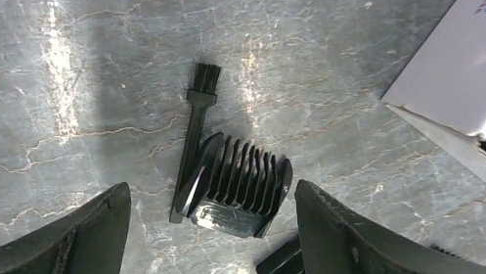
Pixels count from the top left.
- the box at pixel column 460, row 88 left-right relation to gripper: Right
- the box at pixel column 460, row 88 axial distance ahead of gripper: 3.0 centimeters
